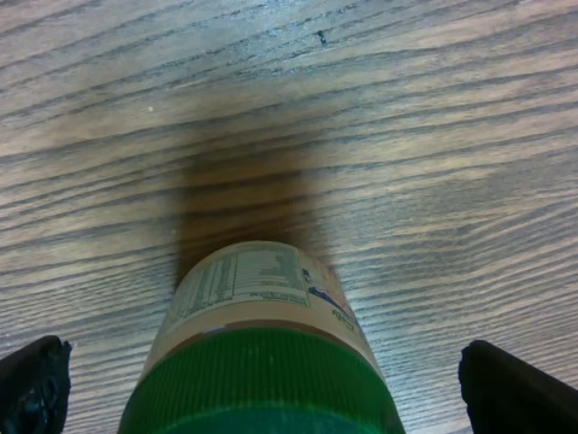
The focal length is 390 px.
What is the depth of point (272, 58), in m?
0.13
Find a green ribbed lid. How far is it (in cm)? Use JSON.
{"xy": [258, 380], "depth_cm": 7.3}
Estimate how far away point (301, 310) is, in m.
0.10
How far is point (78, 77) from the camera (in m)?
0.13
